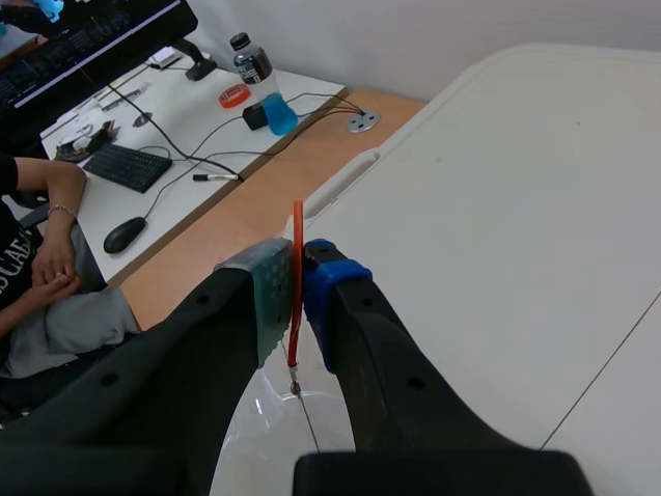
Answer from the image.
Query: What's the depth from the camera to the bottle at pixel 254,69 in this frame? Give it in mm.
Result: 828
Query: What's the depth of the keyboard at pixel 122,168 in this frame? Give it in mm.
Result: 1109
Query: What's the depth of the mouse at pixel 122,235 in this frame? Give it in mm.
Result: 875
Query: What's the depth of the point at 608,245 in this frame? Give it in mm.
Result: 272
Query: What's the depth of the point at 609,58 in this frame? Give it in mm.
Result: 383
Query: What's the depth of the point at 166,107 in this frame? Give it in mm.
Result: 1327
